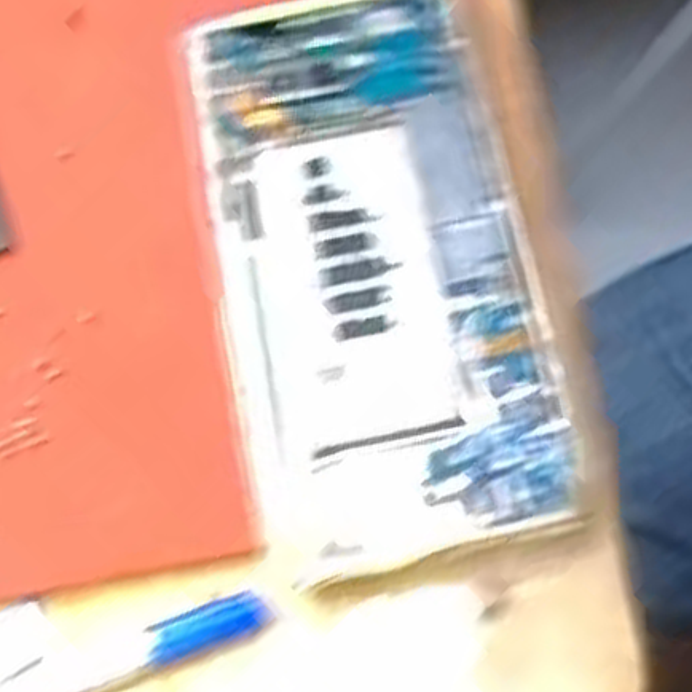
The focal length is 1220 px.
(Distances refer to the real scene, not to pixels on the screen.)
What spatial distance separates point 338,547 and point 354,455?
0.074ft

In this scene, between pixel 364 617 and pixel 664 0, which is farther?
pixel 664 0

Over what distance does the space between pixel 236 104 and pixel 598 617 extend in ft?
0.53

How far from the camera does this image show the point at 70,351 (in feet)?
1.04

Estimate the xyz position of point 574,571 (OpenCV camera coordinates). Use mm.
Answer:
(53, 52, 276)

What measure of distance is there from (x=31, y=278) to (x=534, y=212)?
0.422ft

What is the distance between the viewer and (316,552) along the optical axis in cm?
27.4

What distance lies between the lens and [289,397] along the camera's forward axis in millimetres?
291

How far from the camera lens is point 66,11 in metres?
0.36

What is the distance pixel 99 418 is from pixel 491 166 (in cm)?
11.6

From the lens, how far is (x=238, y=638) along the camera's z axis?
277 mm

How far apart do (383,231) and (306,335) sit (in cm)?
3.4

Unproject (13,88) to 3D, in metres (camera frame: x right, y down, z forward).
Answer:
(-0.088, -0.068, 0.357)

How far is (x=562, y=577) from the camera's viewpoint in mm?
277

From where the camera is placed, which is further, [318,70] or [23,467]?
[318,70]

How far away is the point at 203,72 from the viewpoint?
34.1 cm

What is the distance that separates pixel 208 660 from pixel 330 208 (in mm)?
115

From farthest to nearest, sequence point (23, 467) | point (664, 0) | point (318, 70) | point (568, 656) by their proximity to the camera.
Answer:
point (664, 0), point (318, 70), point (23, 467), point (568, 656)

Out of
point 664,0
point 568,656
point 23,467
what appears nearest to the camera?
point 568,656

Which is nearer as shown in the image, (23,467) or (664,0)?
(23,467)

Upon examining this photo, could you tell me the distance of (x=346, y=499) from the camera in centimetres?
27.9

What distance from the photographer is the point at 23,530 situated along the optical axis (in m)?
0.30

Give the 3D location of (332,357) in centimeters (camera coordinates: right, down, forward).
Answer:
(-0.3, 0.3, 29.5)
